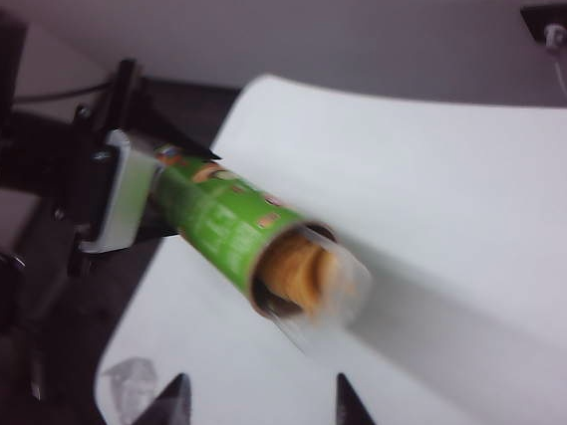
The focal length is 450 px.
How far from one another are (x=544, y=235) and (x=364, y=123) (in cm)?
20.9

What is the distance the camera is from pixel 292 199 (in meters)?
0.47

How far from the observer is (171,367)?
0.49 metres

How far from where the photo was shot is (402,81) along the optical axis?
1.13m

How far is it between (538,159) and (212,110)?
181.6 centimetres

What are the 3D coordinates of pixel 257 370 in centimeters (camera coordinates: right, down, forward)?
(-2.3, 14.1, 40.9)

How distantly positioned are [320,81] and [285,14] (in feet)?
0.99

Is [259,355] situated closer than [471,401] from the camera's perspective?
No

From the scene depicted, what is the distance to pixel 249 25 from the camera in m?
1.27

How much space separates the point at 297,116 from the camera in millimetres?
529

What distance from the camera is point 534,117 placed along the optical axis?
1.064ft

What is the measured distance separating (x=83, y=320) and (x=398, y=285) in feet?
6.36

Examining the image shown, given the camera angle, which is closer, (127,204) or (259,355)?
(127,204)

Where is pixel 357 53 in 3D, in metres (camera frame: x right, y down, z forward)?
(0.183, -0.396, 1.115)

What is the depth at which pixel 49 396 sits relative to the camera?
5.975ft

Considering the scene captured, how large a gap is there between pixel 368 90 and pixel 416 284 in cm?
104.1

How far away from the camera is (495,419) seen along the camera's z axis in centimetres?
26.6

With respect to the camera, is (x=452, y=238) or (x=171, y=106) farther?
(x=171, y=106)

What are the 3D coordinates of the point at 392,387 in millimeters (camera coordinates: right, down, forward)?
(76, 123, 318)

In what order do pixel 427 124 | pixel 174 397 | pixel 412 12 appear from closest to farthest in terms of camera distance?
pixel 174 397, pixel 427 124, pixel 412 12

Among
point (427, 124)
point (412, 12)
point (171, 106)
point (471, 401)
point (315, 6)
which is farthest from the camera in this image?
point (171, 106)

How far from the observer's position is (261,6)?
1.14 m

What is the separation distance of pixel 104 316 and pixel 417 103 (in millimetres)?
1786
